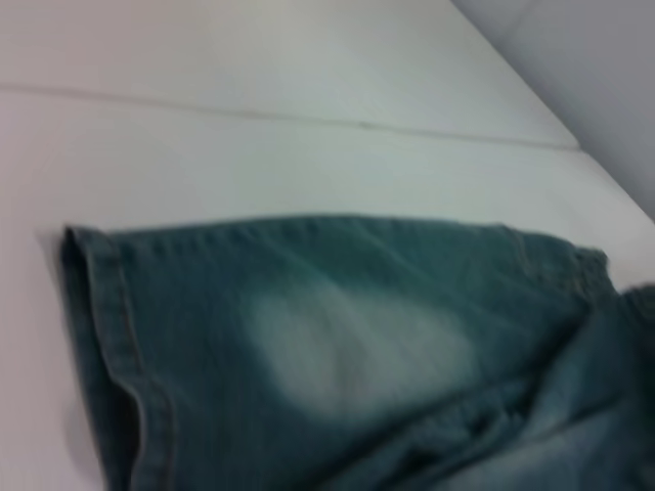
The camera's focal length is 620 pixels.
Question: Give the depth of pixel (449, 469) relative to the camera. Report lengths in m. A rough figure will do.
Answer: 0.33m

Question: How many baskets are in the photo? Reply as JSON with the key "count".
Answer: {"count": 0}

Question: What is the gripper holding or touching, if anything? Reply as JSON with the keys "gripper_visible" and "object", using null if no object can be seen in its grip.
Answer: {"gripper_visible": false, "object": null}

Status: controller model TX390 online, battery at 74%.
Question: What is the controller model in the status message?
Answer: TX390

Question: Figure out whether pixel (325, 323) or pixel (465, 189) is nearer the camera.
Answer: Pixel (325, 323)

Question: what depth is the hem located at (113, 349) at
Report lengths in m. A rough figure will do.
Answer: 0.30m

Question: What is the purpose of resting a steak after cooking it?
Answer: To help it keep its juices.

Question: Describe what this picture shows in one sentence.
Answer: A blurry close-up of a blue-green denim item with a faded patch and stitched edges, lying on a pale surface that has a thin line across it.

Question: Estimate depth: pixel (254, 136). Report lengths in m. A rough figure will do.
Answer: 0.49m

